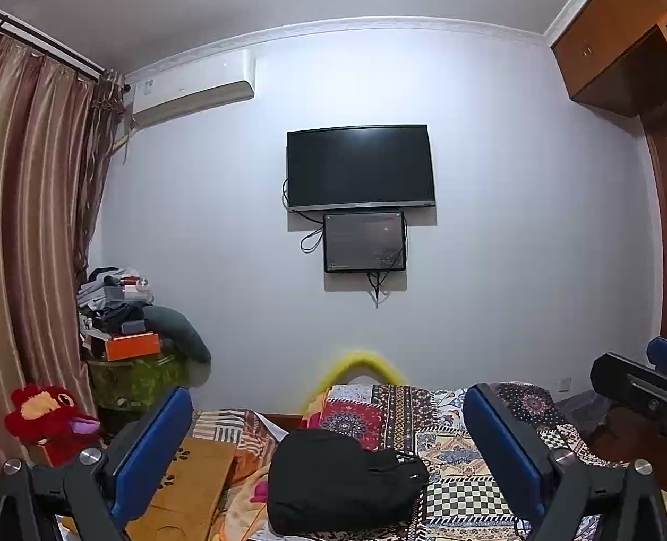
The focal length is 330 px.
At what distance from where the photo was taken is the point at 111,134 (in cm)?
173.4

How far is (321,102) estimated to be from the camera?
5.503 feet

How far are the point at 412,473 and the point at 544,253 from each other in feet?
5.20

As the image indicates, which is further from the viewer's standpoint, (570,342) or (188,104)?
(188,104)

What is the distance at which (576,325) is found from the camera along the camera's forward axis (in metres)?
1.54

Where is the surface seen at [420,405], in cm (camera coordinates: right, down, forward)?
(25.7, 39.0, 86.8)

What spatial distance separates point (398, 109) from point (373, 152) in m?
0.34

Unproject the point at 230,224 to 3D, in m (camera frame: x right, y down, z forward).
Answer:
(-0.568, -0.264, 1.740)

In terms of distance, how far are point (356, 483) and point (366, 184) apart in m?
1.38

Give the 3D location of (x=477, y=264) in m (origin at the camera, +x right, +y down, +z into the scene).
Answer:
(0.760, -0.039, 1.605)

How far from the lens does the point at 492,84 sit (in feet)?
5.15

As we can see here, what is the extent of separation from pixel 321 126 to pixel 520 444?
1.82 metres

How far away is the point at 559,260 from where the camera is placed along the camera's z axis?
1.55 m

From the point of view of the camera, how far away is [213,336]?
69.22 inches

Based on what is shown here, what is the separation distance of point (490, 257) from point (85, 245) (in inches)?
95.33

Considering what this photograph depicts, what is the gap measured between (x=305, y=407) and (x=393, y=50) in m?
2.17

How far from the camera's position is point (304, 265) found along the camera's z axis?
170.3 cm

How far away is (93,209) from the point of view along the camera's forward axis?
66.10 inches

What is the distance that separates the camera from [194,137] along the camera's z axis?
176.7 cm
